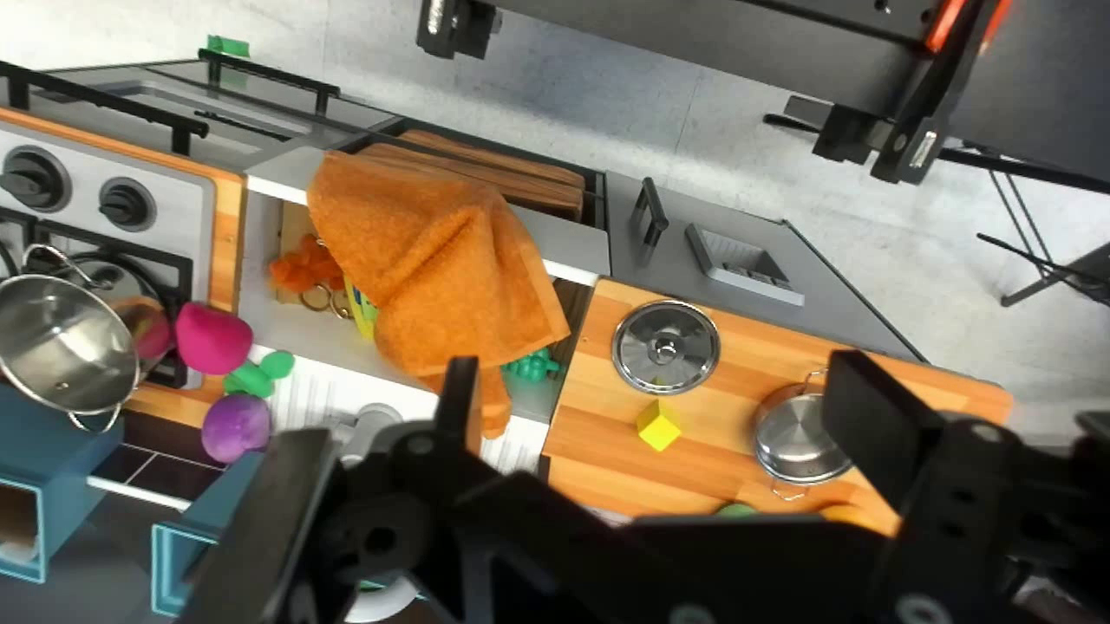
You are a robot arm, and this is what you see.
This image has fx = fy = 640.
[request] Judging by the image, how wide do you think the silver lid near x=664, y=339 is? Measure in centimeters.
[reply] Just about 9.9 centimeters.
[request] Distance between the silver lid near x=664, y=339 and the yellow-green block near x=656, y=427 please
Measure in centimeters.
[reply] Roughly 8.5 centimeters.
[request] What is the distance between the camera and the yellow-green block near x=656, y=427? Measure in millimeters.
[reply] Depth: 597 millimeters.
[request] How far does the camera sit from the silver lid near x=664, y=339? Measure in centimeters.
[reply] Somewhere near 58.3 centimeters.
